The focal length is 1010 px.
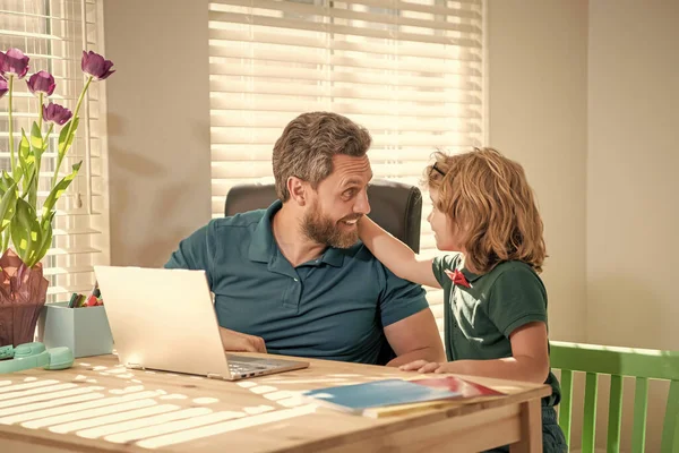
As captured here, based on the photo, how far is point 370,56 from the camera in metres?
3.63

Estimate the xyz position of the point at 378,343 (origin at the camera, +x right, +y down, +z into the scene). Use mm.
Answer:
(97, 290, 2500)

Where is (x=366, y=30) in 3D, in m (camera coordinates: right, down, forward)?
(0.09, -0.69, 3.55)

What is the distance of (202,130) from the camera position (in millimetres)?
3025

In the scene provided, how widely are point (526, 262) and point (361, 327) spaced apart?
445mm

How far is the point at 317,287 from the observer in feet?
7.98

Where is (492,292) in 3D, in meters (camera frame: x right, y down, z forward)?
(0.33, 0.14, 2.18)

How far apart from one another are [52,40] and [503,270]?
1.41 m

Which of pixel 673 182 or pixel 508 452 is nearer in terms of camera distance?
pixel 508 452

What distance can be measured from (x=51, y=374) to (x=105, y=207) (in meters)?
0.89

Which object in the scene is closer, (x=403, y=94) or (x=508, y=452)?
(x=508, y=452)

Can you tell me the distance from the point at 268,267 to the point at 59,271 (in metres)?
0.69

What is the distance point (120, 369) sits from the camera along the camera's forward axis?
2020 mm

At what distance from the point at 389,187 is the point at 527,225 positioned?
0.44 meters

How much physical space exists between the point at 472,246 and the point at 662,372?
1.60ft

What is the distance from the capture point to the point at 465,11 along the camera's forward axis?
3.88 metres

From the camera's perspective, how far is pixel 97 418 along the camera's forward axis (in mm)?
1541

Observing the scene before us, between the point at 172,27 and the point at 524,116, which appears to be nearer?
the point at 172,27

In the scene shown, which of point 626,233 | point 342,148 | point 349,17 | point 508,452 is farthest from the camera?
point 626,233

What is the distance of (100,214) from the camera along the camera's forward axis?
2.83 meters

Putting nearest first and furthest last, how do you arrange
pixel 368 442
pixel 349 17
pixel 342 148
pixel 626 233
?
pixel 368 442
pixel 342 148
pixel 349 17
pixel 626 233

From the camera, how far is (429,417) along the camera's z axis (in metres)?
1.53

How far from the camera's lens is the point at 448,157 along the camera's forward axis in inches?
91.8
